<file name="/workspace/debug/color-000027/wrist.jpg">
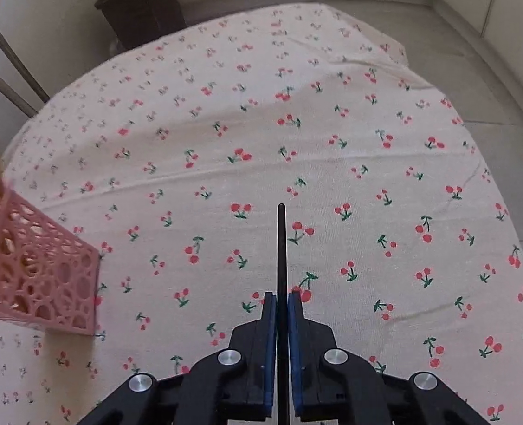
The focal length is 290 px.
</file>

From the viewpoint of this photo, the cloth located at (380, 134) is 19.8 cm away.
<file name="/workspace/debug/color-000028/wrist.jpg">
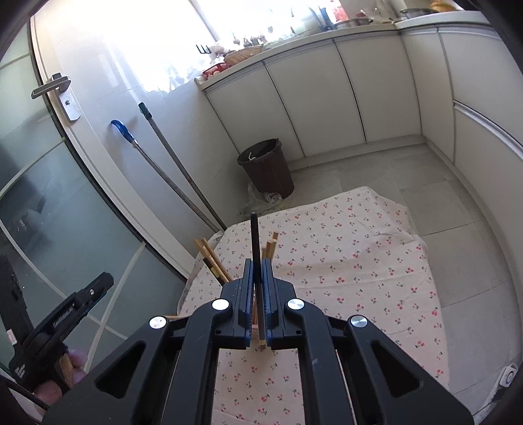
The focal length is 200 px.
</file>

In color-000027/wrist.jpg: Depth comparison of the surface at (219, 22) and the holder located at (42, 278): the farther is the surface at (219, 22).
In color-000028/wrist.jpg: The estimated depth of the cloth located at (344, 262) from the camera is 39.0 cm.
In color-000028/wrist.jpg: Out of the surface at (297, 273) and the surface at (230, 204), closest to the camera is the surface at (297, 273).
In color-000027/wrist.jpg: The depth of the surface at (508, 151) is 44.6 cm.
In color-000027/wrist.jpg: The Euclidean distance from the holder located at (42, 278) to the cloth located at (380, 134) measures 25.2 cm.
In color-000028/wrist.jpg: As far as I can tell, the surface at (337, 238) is 44.5 cm from the camera.
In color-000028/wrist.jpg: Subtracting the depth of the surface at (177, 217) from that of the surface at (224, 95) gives 27.3 cm.
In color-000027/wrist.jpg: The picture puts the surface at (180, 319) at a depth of 16.2 cm.
